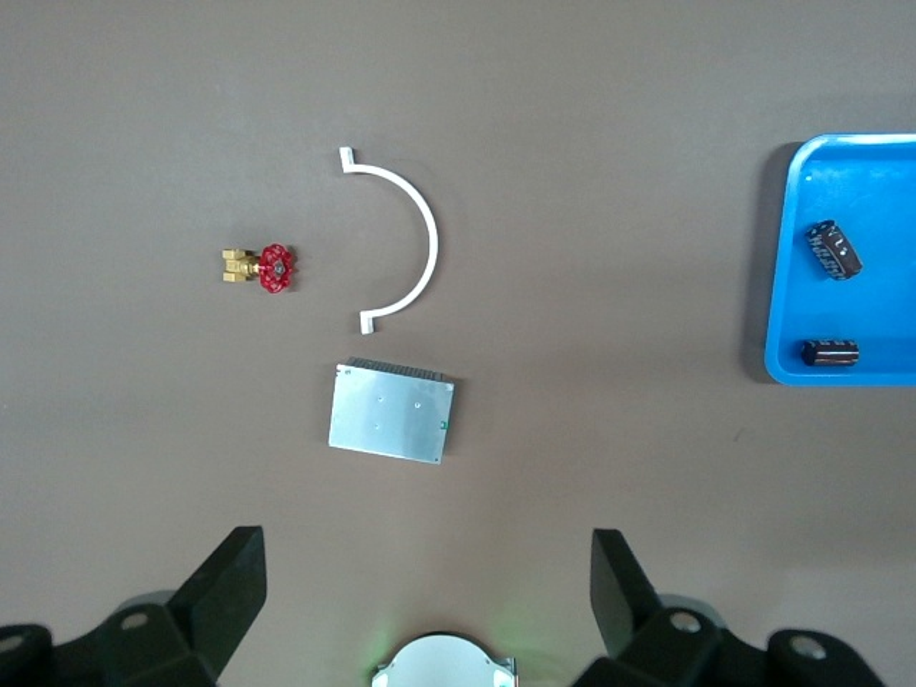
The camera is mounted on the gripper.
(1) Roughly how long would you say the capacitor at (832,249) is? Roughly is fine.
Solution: It comes to about 67 millimeters.
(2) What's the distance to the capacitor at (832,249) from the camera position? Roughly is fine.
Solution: Close to 575 millimeters.
